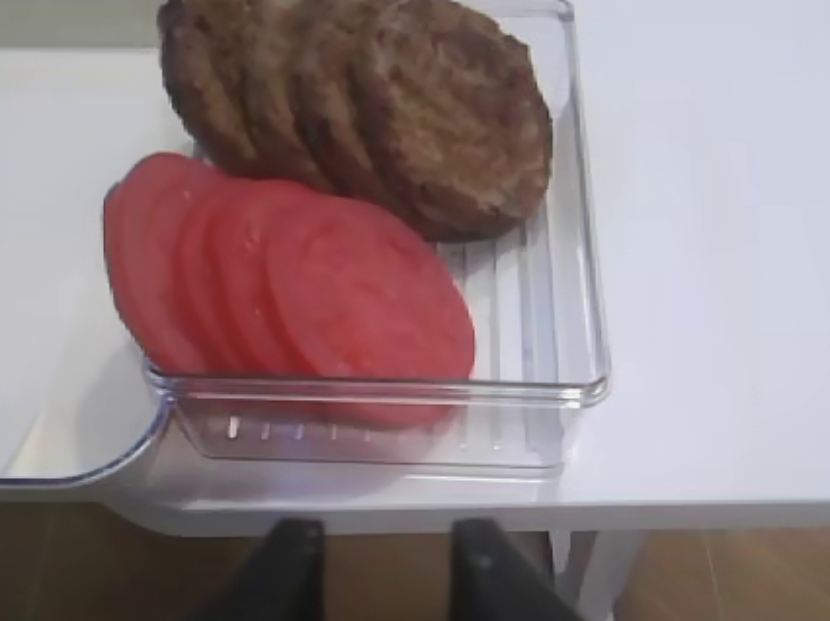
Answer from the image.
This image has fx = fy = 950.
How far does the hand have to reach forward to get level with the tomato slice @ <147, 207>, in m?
approx. 0.173 m
